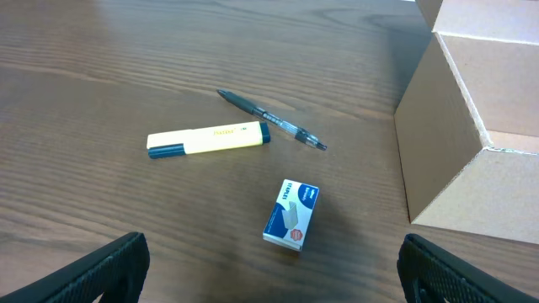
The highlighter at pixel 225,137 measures 0.022 m across.
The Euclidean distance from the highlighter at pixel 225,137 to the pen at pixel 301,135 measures 0.077 m.
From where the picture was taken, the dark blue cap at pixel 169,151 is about 0.256 m away.
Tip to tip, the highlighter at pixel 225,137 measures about 0.115 m.
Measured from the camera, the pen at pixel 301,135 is 0.279 m away.
